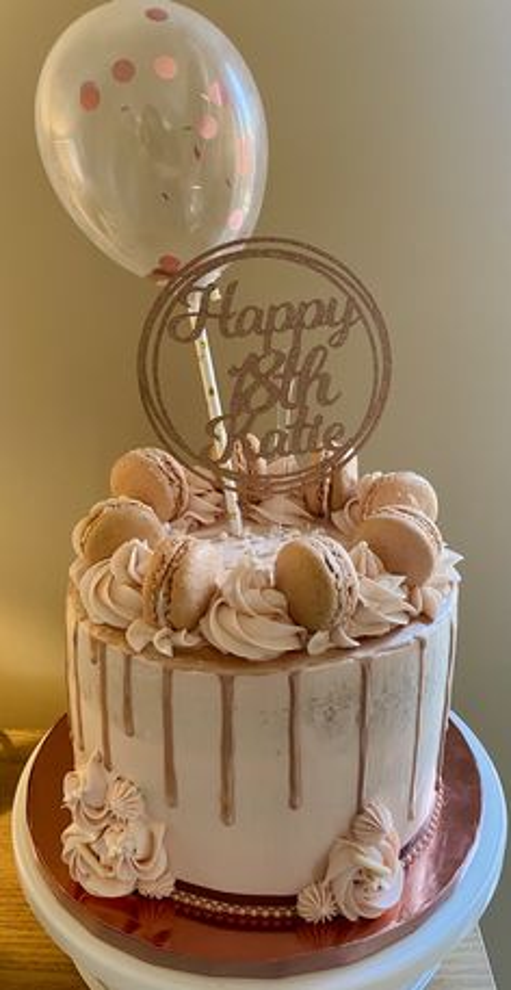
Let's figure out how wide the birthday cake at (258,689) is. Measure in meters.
~0.184 m.
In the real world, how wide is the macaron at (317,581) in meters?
~0.043 m.
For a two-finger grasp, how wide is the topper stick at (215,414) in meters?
~0.007 m.
